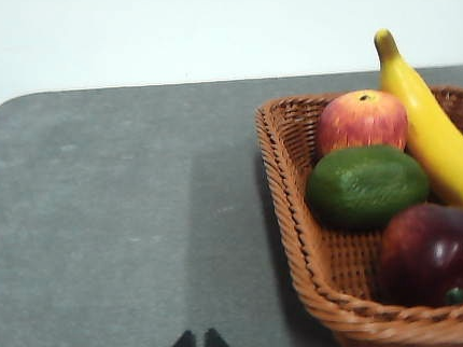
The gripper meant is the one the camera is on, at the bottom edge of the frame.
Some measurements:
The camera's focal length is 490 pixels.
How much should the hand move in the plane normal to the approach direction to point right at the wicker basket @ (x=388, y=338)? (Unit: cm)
Right: 7.7 cm, then down: 4.4 cm.
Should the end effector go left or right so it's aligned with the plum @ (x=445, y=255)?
Right.
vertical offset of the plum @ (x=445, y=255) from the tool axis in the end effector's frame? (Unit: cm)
Down: 2.8 cm.
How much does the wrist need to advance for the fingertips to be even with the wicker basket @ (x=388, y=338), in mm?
70 mm.
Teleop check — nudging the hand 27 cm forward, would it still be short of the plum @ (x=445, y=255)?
No.
